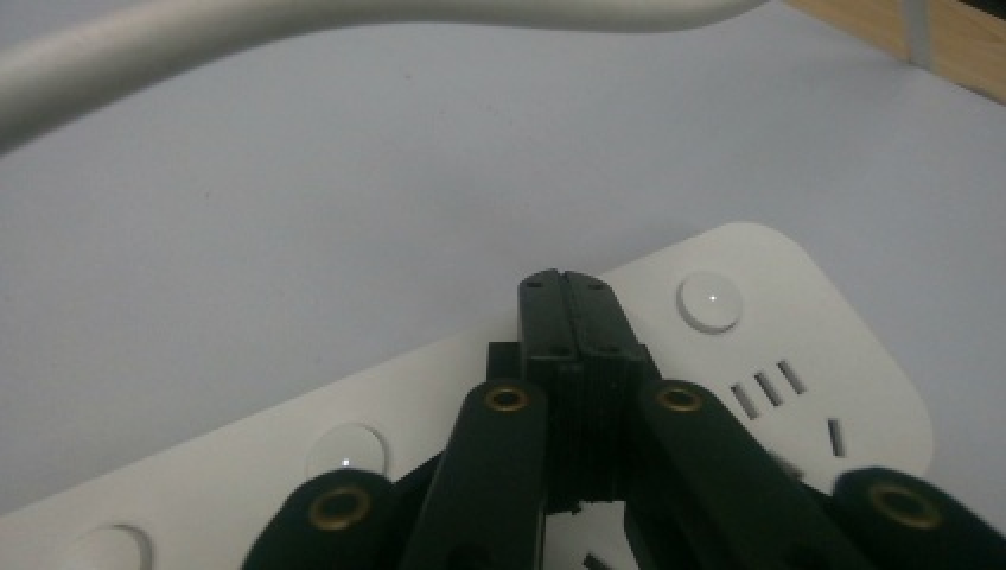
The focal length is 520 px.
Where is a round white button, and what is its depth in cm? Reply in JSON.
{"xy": [710, 302], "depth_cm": 11.9}
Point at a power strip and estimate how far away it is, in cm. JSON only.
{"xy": [748, 326], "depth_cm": 11.9}
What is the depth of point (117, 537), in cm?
9.0
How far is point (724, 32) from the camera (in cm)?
21.9
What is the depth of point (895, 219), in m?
0.178
